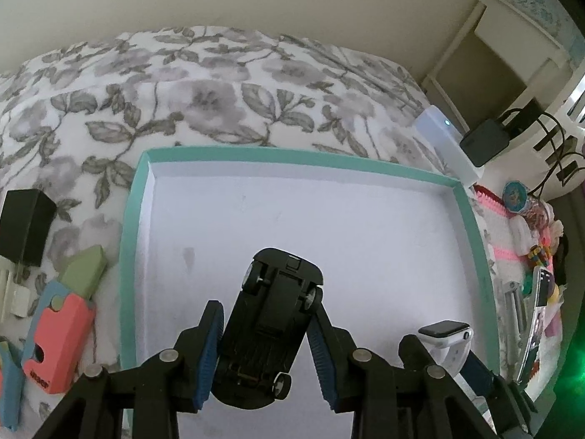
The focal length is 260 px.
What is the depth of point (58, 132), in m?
0.17
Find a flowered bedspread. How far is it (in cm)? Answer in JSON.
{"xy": [67, 126], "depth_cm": 17.4}
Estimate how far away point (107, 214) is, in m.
0.16
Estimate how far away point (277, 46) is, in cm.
26.8
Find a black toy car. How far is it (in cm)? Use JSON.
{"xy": [278, 301], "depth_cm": 10.4}
